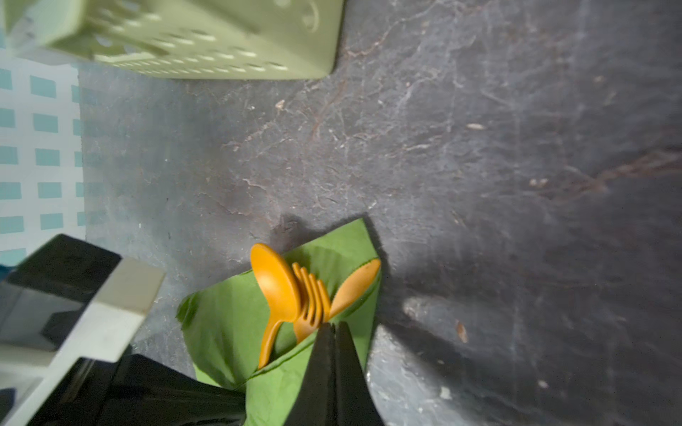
**Question:** Of the surface at [193, 232] and the fork located at [308, 323], which sits deeper in the scene?
**Answer:** surface at [193, 232]

**Question:** i need the depth for the surface at [319, 67]
(Unit: centimeters)
**Answer:** 10.2

**Question:** checking depth order, the surface at [563, 99] or the surface at [384, 209] nearer the camera?
**Answer:** surface at [563, 99]

**Question:** What depth would a depth sensor at the camera report for the surface at [323, 326] in centimeters?
**Answer:** 8.9

**Question:** Is the surface at [309, 120] nearer the camera than the surface at [480, 366] is?
**Answer:** no

**Question:** The fork located at [308, 323] and the surface at [323, 326]: distance in centimeters?
**Answer:** 3.0

**Question:** How far would I have to move to get from the surface at [319, 67] to the surface at [193, 232] in a straight line in centimeters?
**Answer:** 16.9

